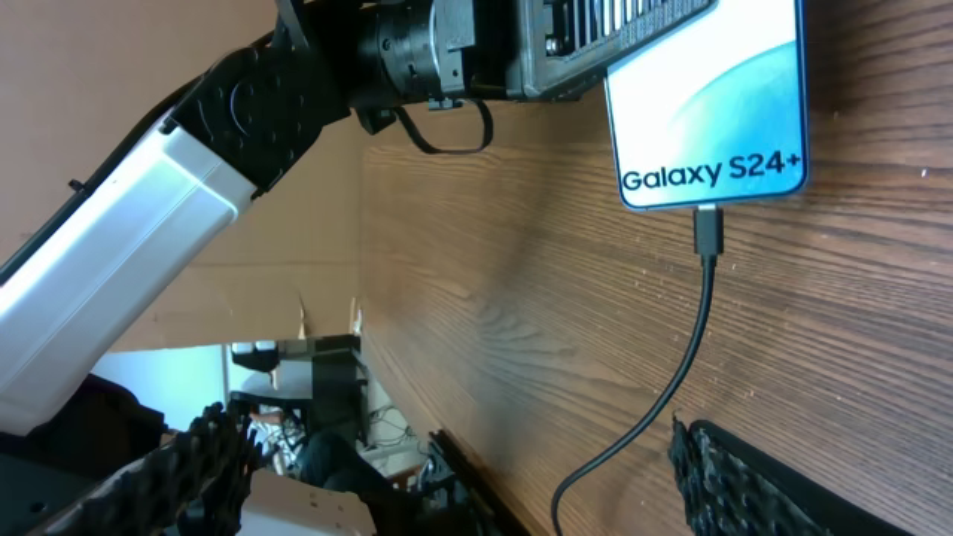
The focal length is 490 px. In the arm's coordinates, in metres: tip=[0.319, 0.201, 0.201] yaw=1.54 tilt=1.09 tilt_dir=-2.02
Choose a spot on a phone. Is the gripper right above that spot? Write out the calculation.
Phone: at (708, 96)
Spot straight below the gripper: (916, 337)
Error right in the picture ≈ -0.047 m
Error up in the picture ≈ 0.099 m
Picture right, in the arm's axes = (cos(yaw), sin(yaw)) = (cos(1.54), sin(1.54)) = (0.031, 1.000)
Picture up, in the arm's axes = (-sin(yaw), cos(yaw)) = (-1.000, 0.031)
Move = error right * picture right + error up * picture up = -0.047 * (0.031, 1.000) + 0.099 * (-1.000, 0.031) = (-0.100, -0.044) m
New position = tip + move = (0.319, 0.201) + (-0.100, -0.044) = (0.219, 0.157) m
Length of the move = sqrt((-0.100)^2 + (-0.044)^2) = 0.109 m
Lined up (within 0.02 m)? 0.109 >= 0.02, so no
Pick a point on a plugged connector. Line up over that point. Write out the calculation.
Plugged connector: at (711, 230)
Spot straight below the gripper: (916, 337)
Error right in the picture ≈ -0.053 m
Error up in the picture ≈ 0.044 m
Picture right, in the arm's axes = (cos(yaw), sin(yaw)) = (cos(1.54), sin(1.54)) = (0.031, 1.000)
Picture up, in the arm's axes = (-sin(yaw), cos(yaw)) = (-1.000, 0.031)
Move = error right * picture right + error up * picture up = -0.053 * (0.031, 1.000) + 0.044 * (-1.000, 0.031) = (-0.046, -0.052) m
New position = tip + move = (0.319, 0.201) + (-0.046, -0.052) = (0.273, 0.149) m
Length of the move = sqrt((-0.046)^2 + (-0.052)^2) = 0.069 m
Lined up before the move (within 0.02 m)? 0.069 >= 0.02, so no
